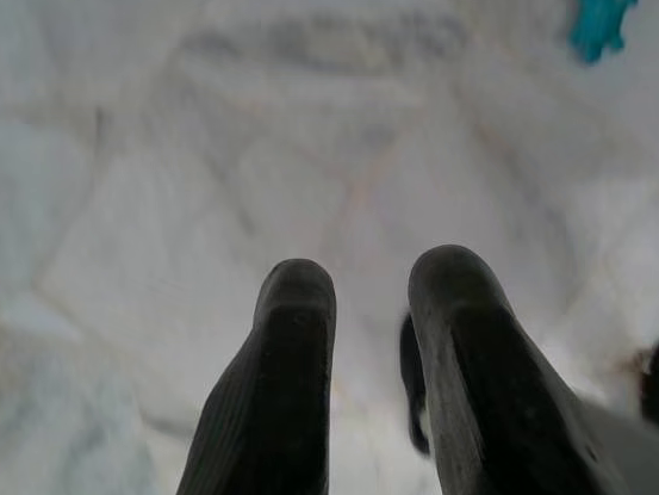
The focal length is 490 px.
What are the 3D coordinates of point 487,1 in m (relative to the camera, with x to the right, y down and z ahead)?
(0.199, -0.307, 0.605)

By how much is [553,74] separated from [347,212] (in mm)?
309

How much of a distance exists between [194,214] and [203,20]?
10.12 inches

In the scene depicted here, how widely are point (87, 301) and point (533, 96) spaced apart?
656mm

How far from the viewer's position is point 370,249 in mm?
634

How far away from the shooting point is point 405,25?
0.62m

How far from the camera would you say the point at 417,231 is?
24.64 inches

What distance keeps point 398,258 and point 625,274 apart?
0.28 meters

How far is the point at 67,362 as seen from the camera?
2.267 feet

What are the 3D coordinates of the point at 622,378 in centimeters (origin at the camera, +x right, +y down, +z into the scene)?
(37.3, 16.7, 60.0)

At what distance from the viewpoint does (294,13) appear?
63.7 centimetres

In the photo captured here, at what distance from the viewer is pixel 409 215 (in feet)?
2.06

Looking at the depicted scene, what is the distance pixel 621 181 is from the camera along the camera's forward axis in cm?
59.4

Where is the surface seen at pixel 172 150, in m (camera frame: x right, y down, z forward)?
(-0.212, -0.130, 0.664)

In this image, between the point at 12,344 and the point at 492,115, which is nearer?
the point at 492,115

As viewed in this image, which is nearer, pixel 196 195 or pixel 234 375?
pixel 234 375

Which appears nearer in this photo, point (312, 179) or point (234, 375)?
point (234, 375)

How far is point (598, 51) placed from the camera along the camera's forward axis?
575 millimetres

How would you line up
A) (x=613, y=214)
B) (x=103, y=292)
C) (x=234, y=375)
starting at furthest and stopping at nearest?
(x=103, y=292) > (x=613, y=214) > (x=234, y=375)

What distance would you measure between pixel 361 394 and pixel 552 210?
0.34 metres

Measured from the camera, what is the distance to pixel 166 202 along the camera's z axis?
66.7cm

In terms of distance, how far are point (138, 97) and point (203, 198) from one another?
0.17 m

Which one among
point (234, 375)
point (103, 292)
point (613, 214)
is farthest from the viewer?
point (103, 292)
